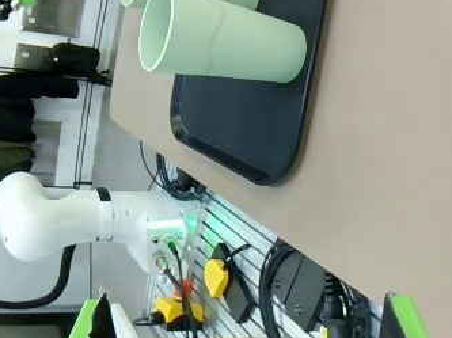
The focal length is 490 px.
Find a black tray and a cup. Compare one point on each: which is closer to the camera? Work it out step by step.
Black tray: at (243, 122), depth ≈ 61.0 cm
Cup: at (196, 33), depth ≈ 43.1 cm
Compare the depths: 43.1 < 61.0
Answer: cup
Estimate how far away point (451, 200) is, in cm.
34.7
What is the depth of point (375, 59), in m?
0.42
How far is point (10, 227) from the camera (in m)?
0.88
